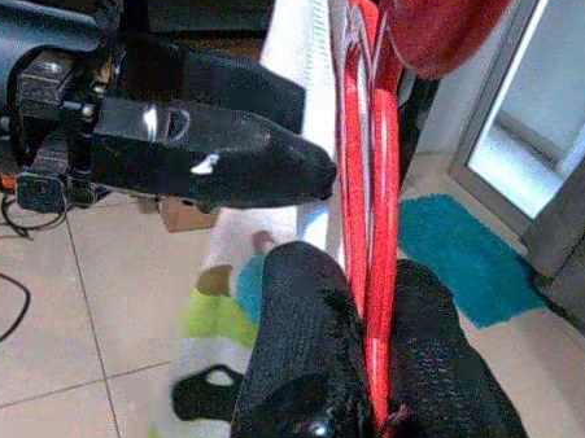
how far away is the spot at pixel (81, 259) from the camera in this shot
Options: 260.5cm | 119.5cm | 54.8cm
119.5cm

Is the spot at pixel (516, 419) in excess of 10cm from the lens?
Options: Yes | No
No

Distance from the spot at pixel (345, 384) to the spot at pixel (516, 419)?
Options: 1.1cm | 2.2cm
2.2cm

